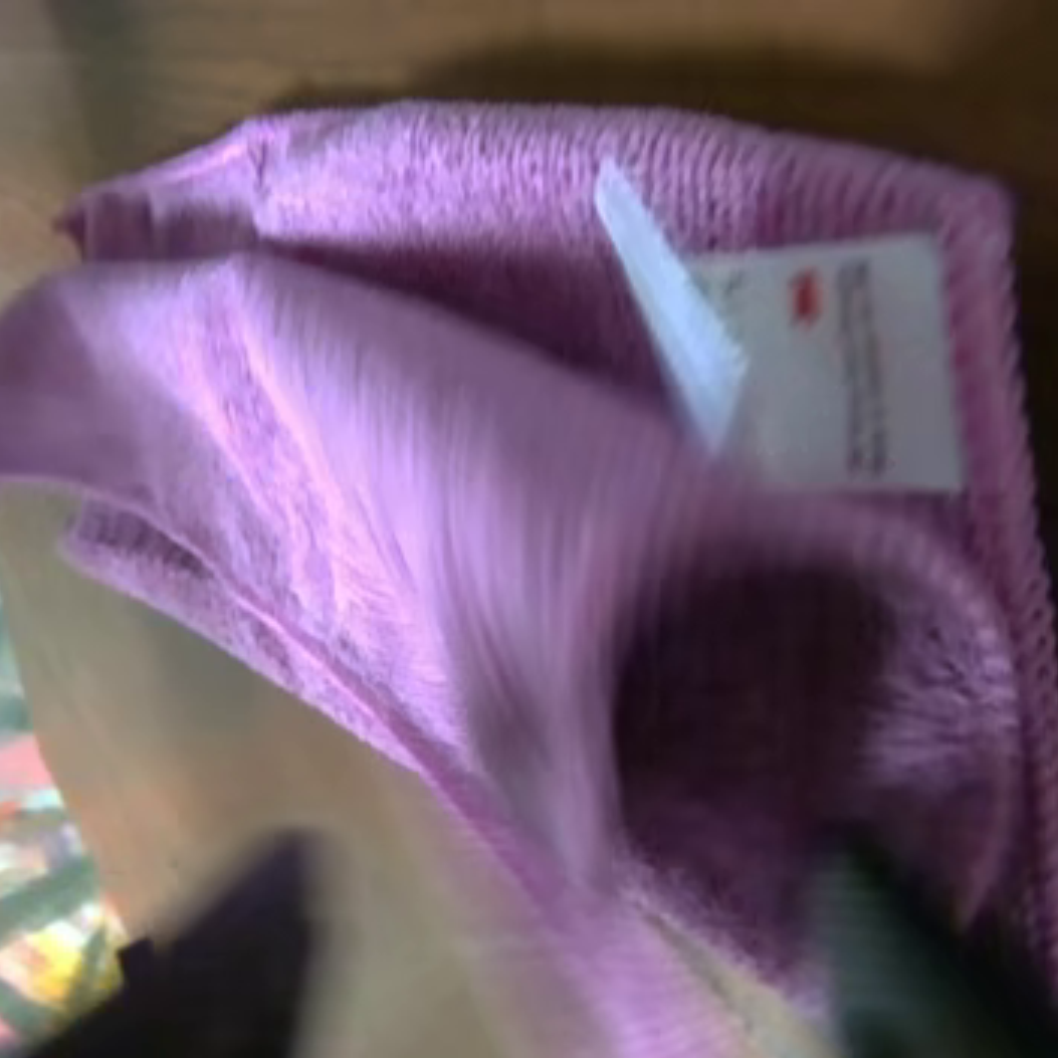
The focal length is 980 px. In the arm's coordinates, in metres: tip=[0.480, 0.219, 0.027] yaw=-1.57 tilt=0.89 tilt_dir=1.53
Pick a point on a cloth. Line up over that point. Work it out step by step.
Cloth: at (688, 664)
Spot straight below the gripper: (737, 791)
Offset right in the picture ~ -0.007 m
Offset up in the picture ~ 0.014 m
Picture right, in the arm's axes = (cos(yaw), sin(yaw)) = (cos(-1.57), sin(-1.57)) = (0.001, -1.000)
Picture up, in the arm's axes = (-sin(yaw), cos(yaw)) = (1.000, 0.001)
Move = offset right * picture right + offset up * picture up = -0.007 * (0.001, -1.000) + 0.014 * (1.000, 0.001) = (0.014, 0.007) m
New position = tip + move = (0.480, 0.219) + (0.014, 0.007) = (0.494, 0.226) m
Length of the move = sqrt(0.014**2 + 0.007**2) = 0.016 m
Lined up before moving (within 0.02 m)? 0.016 < 0.02, so yes
